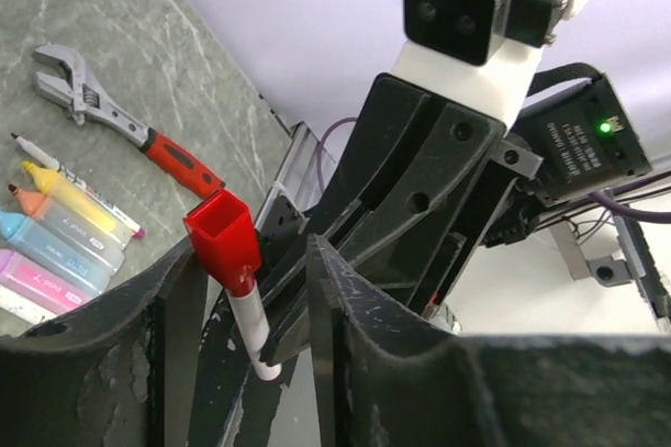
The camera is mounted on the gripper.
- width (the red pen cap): 16 mm
